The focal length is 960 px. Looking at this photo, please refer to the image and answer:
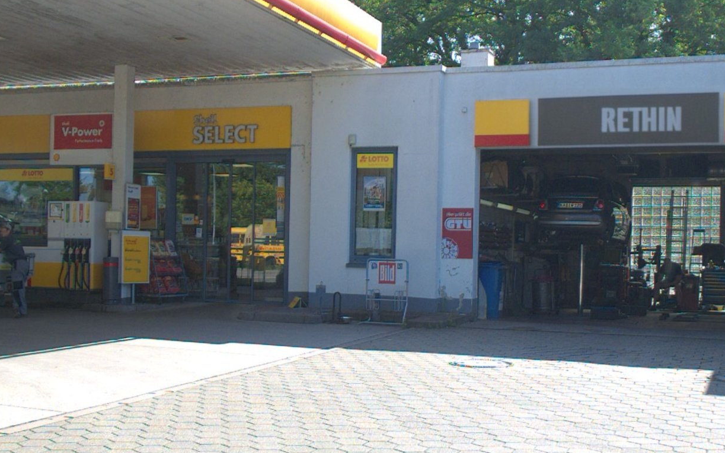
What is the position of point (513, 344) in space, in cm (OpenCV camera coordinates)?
(195, 147, 1234)

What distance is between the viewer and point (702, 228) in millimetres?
24753

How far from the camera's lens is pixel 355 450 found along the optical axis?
6.33 metres

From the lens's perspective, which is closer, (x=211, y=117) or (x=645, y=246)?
(x=211, y=117)

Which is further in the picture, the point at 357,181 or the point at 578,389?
the point at 357,181

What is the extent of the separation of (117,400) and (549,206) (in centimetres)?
1329

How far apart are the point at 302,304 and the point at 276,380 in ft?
26.6

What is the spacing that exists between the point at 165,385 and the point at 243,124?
1139 centimetres

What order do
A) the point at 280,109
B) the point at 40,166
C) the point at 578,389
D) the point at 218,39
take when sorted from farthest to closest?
the point at 40,166 > the point at 280,109 > the point at 218,39 > the point at 578,389

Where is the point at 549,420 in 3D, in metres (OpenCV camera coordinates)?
(1.46, 1.44, 7.37)

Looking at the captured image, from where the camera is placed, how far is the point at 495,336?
13.3 m

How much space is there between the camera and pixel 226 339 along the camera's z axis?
41.8 ft

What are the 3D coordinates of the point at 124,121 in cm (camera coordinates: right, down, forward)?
(-472, -198, 1918)

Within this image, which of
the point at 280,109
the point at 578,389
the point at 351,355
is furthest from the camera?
the point at 280,109

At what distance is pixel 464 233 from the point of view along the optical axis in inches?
703

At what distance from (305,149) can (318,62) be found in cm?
168

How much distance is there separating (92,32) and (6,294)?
5.01 metres

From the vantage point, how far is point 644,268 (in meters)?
23.7

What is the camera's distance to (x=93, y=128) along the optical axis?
1947cm

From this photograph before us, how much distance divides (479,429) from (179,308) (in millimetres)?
11478

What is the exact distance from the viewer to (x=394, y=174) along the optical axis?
18200 mm

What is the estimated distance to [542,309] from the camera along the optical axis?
1867cm

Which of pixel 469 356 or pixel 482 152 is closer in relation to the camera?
pixel 469 356
